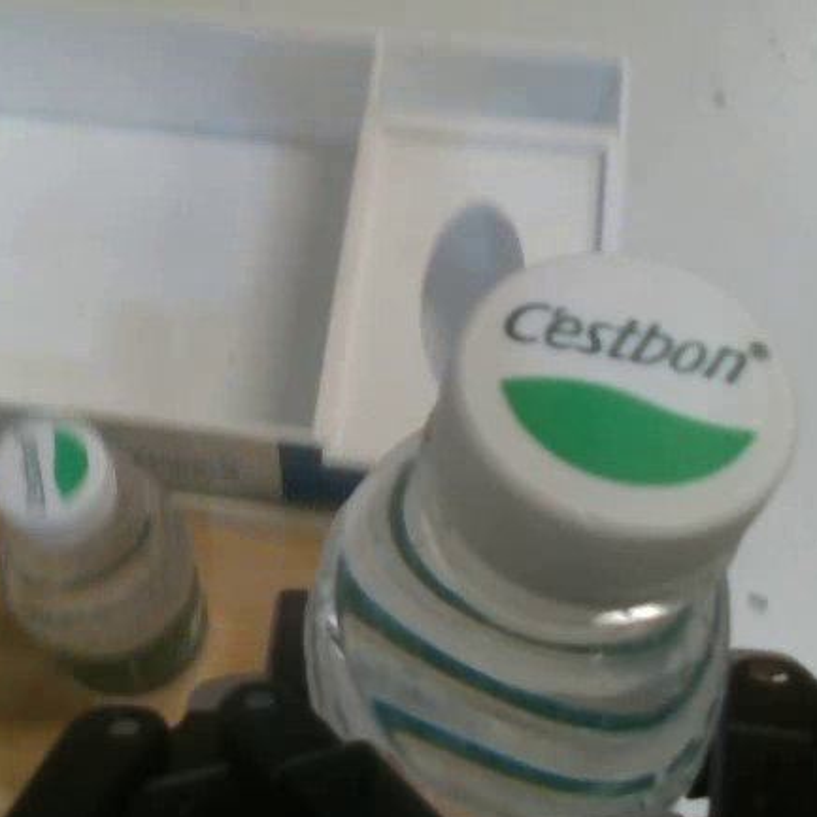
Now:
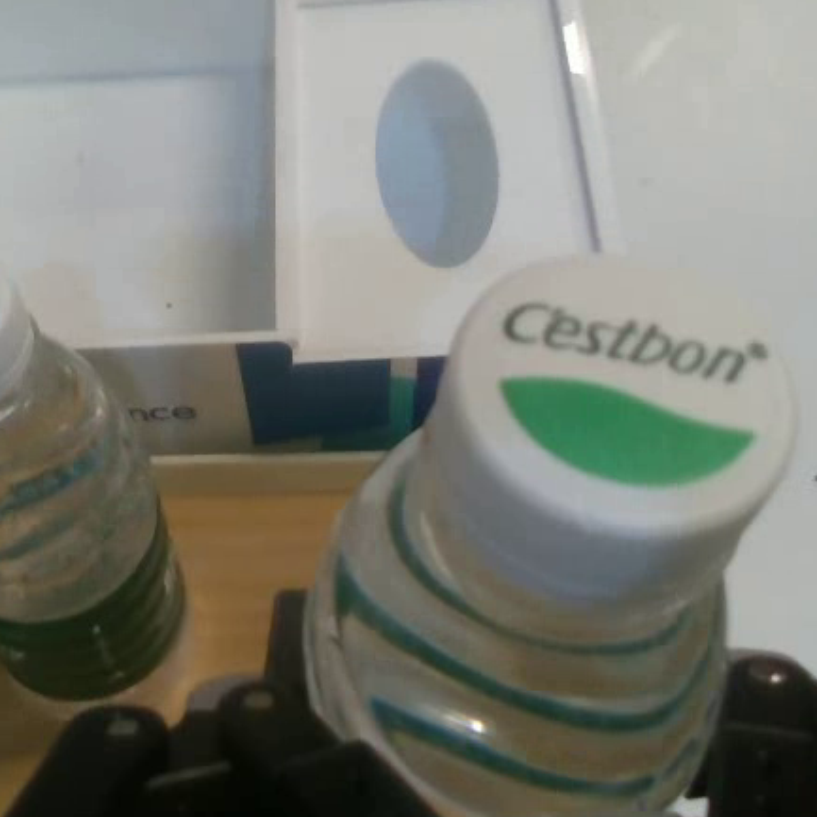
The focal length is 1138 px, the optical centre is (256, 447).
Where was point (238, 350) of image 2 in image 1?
[279, 446]
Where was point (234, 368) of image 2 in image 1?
[275, 455]
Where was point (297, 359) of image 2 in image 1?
[324, 457]
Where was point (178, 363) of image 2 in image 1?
[228, 441]
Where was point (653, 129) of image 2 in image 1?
[679, 261]
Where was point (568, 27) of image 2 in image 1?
[607, 193]
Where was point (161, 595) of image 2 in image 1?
[185, 637]
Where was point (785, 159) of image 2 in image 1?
[788, 310]
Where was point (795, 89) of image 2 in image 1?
[813, 243]
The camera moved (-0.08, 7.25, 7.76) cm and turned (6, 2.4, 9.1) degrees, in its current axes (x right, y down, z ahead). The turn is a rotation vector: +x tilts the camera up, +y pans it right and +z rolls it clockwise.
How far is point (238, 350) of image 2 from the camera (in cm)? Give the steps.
Same point in image 1: (279, 446)
Lens distortion: small
Without the rotation = (279, 446) rotated by (-6, -2.4, -9.1) degrees = (241, 565)
Disparity in y = 565 - 350 = 215 px
Pixels from centre = 565 - 447 = 118 px
Depth = (focal length × move down - pixels from centre × move ahead) / disparity = (1138 × 7.25 - 118 × 7.76) / 215 = (8250.5 - 915.68) / 215 = 7334.82 / 215 = 34.1 cm
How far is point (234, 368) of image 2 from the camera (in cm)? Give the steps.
Same point in image 1: (275, 455)
Lens distortion: small
Without the rotation = (275, 455) rotated by (-6, -2.4, -9.1) degrees = (238, 575)
Disparity in y = 575 - 368 = 207 px
Pixels from centre = 575 - 447 = 128 px
Depth = (focal length × move down - pixels from centre × move ahead) / disparity = (1138 × 7.25 - 128 × 7.76) / 207 = (8250.5 - 993.28) / 207 = 7257.22 / 207 = 35.1 cm
